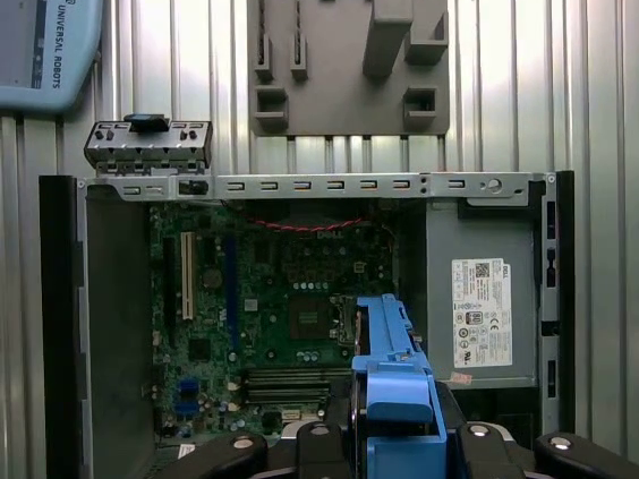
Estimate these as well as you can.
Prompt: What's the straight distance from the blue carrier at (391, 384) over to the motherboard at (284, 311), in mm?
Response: roughly 346 millimeters

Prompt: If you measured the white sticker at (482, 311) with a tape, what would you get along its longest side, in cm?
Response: It measures roughly 7.7 centimeters.

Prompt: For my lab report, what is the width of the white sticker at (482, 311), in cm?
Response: My estimate is 4.3 centimeters.

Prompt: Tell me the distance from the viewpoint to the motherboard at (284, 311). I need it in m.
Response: 0.453 meters, roughly.

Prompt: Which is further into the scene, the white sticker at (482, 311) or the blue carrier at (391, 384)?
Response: The white sticker is further.

